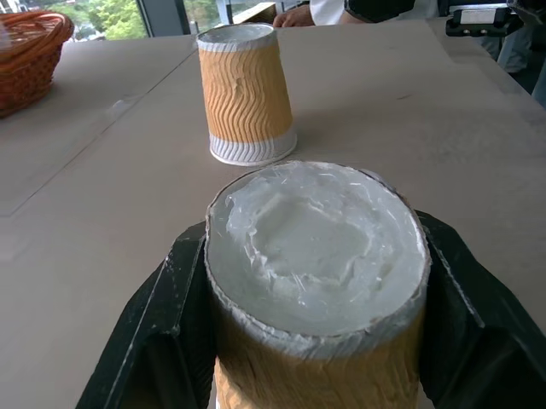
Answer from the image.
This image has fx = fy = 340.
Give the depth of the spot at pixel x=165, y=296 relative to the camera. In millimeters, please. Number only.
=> 64
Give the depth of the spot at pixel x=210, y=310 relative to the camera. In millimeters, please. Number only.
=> 73
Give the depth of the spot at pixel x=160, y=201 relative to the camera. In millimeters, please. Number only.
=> 220
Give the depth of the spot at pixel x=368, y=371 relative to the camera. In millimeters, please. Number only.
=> 61
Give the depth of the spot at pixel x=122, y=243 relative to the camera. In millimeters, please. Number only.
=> 193
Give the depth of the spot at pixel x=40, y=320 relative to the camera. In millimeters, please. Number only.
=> 157
